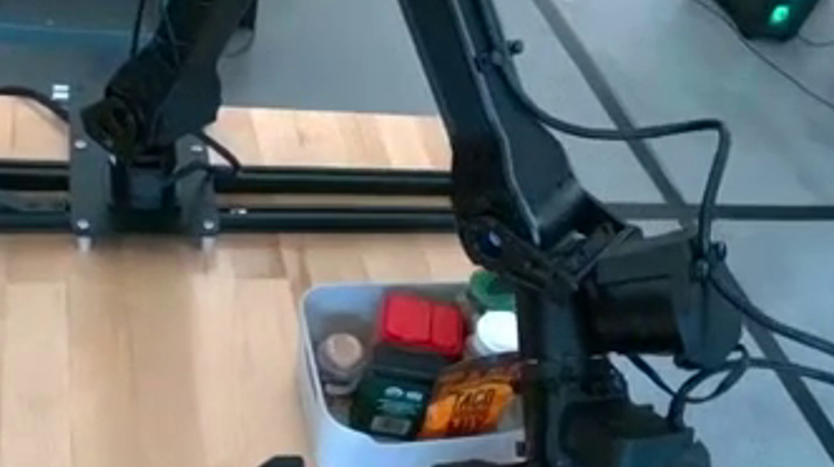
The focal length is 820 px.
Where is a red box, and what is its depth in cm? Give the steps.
Location: (420, 322)
Edge pixels: (379, 314), (465, 334)
Apparent size = sqrt((465 - 379)**2 + (334 - 314)**2) = 88 px
Actual size ~ 7.0 cm
Distance from the camera = focal length * actual size / apparent size = 820 * 7.0 / 88 = 65.2 cm
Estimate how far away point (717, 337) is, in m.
0.455
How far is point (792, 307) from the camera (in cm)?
229.2
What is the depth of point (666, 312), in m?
0.447
